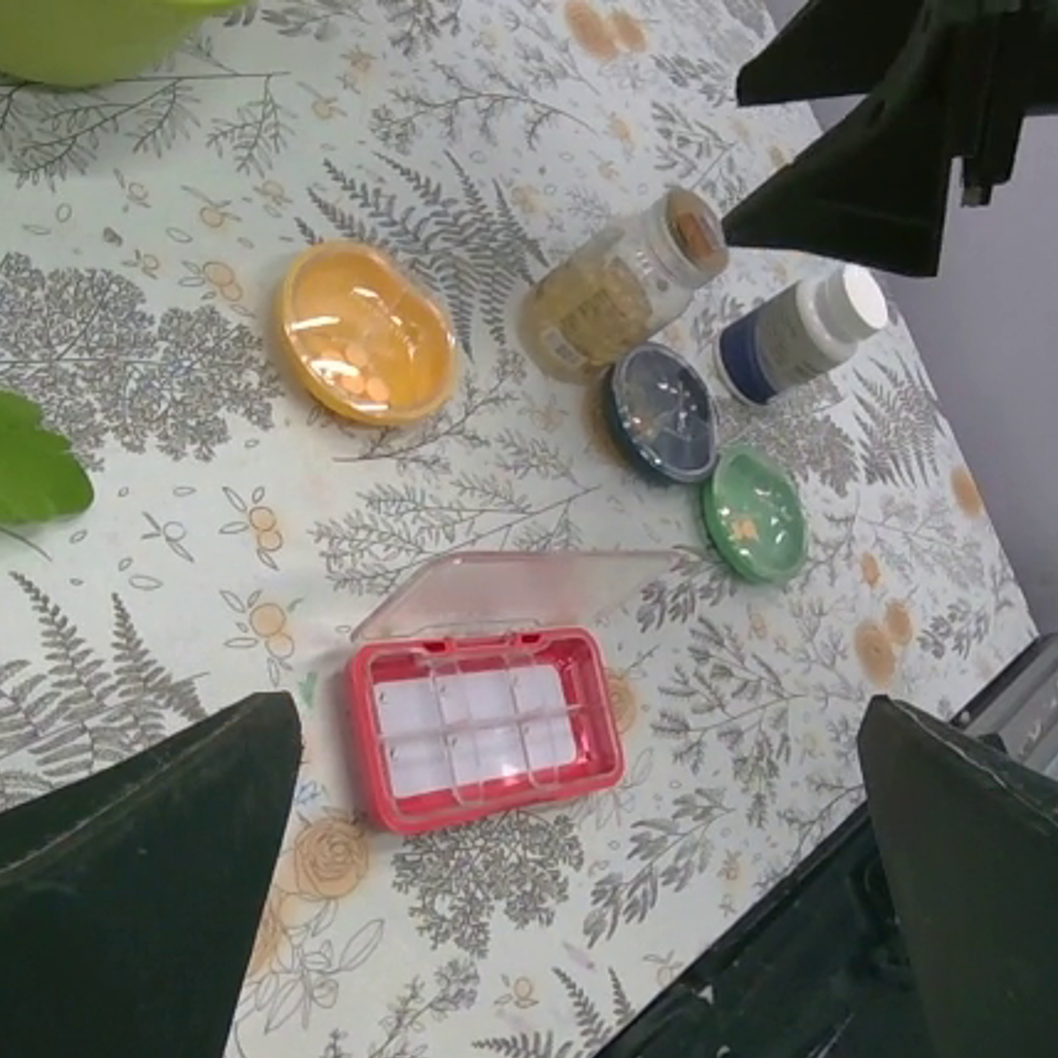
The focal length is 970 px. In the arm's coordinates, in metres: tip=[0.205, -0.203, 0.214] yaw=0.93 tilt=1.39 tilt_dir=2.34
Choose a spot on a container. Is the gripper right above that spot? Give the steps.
Container: pixel (643, 265)
Where the gripper would land: (140, 877)
Gap right in the picture ≈ 0.122 m
Gap up in the picture ≈ 0.252 m
Picture right, in the arm's axes = (cos(yaw), sin(yaw)) = (cos(0.93), sin(0.93)) = (0.598, 0.802)
Picture up, in the arm's axes = (-sin(yaw), cos(yaw)) = (-0.802, 0.598)
Move = gap right * picture right + gap up * picture up = 0.122 * (0.598, 0.802) + 0.252 * (-0.802, 0.598) = (-0.129, 0.249) m
New position = tip + move = (0.205, -0.203) + (-0.129, 0.249) = (0.076, 0.046) m
Length of the move = sqrt((-0.129)^2 + 0.249^2) = 0.280 m
Lined up (within 0.02 m)? 0.280 >= 0.02, so no
